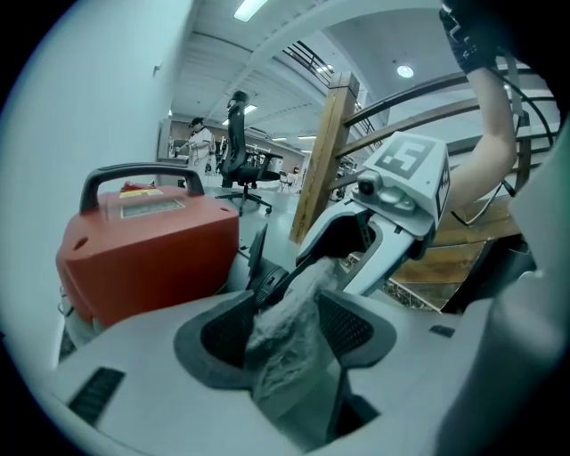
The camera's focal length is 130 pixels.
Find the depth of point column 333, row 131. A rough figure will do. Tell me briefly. Close to 70 centimeters.
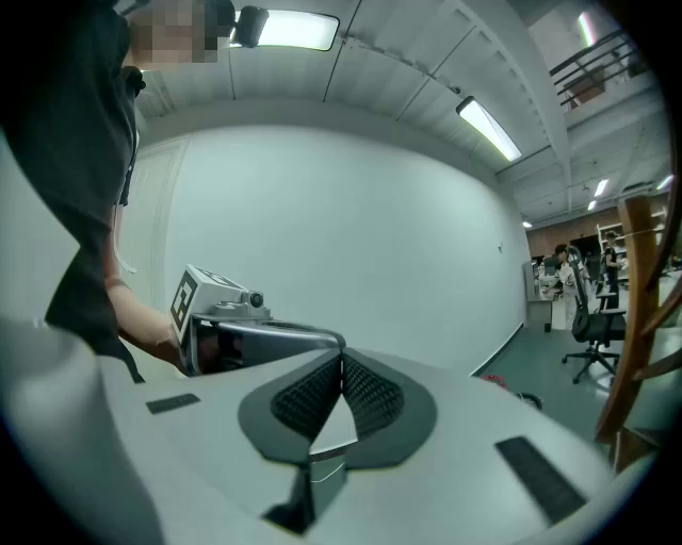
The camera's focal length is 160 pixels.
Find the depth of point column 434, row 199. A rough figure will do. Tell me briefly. Close to 114 centimeters.
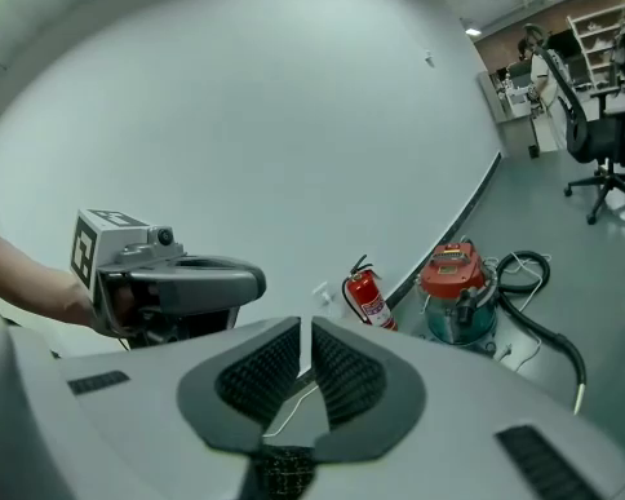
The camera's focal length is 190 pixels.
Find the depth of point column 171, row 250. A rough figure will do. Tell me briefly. Close to 17 centimeters.
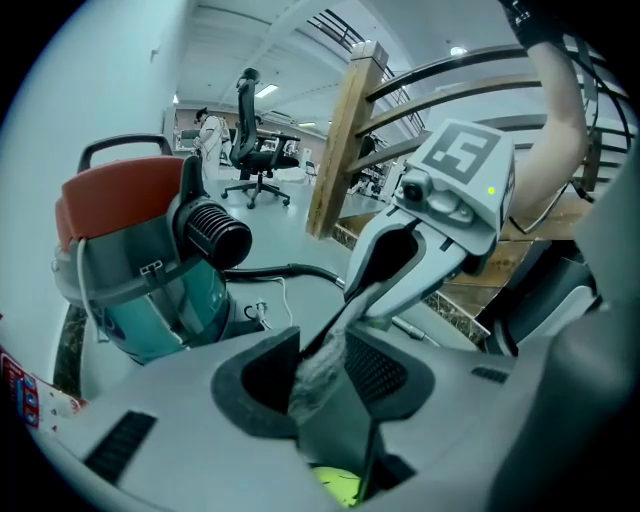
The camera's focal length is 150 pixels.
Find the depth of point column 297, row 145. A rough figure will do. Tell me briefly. Close to 518 centimeters.
